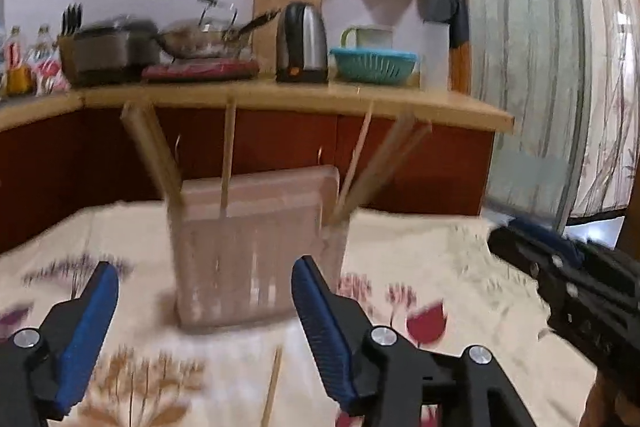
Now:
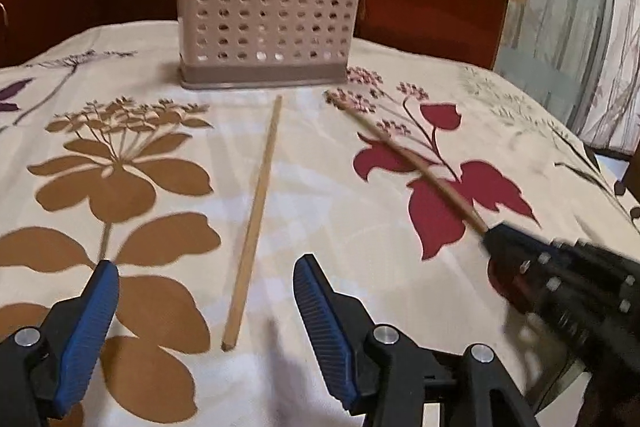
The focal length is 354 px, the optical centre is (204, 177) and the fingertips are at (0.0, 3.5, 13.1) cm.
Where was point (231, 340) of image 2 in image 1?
out of view
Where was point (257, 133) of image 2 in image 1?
[252, 400]
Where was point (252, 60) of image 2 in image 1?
[245, 311]
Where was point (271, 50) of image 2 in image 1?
[263, 299]
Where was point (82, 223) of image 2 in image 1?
out of view
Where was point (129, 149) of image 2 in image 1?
[138, 422]
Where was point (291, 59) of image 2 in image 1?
[283, 303]
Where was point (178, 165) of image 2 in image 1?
out of view
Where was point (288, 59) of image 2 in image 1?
[280, 304]
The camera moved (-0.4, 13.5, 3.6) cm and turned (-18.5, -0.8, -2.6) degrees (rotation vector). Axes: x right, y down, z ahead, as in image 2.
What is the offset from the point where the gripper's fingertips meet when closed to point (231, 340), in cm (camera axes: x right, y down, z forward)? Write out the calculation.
In image 1: out of view, so can't triangulate
Depth by eye ≈ 13.9 cm
Right of the camera ≈ 1.2 cm
Down from the camera ≈ 7.0 cm
From the fingertips = (right, down, depth) - fingertips = (1.2, 7.0, 13.9) - (0.0, 3.5, 13.1) = (1.2, 3.5, 0.8) cm
If I closed now, would that point be between the fingertips? no
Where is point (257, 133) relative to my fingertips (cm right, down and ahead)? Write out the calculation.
In image 1: (252, 400)
Lens distortion: too large to triangulate
Depth by eye ≈ 27.0 cm
Right of the camera ≈ 4.2 cm
Down from the camera ≈ -3.4 cm
From the fingertips = (right, down, depth) - fingertips = (4.2, -3.4, 27.0) - (0.0, 3.5, 13.1) = (4.2, -6.9, 13.9) cm
If I closed now, would that point be between the fingertips? no
